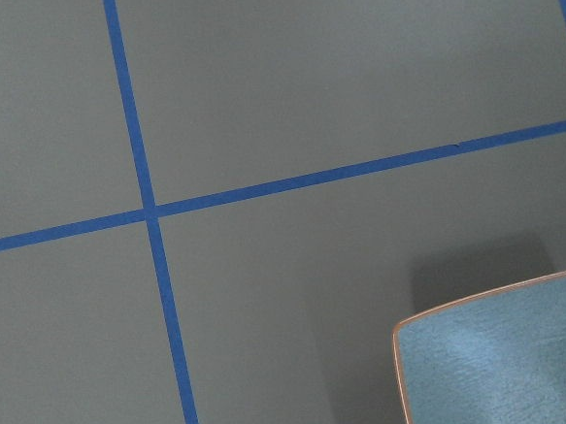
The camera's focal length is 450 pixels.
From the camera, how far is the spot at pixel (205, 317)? ~36.8 centimeters
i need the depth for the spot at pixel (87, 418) ~35.4 centimeters
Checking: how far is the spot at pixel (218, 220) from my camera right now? ~37.7 centimeters
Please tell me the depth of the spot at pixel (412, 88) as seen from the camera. ~40.0 centimeters
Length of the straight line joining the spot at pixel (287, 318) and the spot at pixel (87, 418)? ~17.8 centimeters
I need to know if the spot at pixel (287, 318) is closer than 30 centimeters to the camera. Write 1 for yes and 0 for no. 0
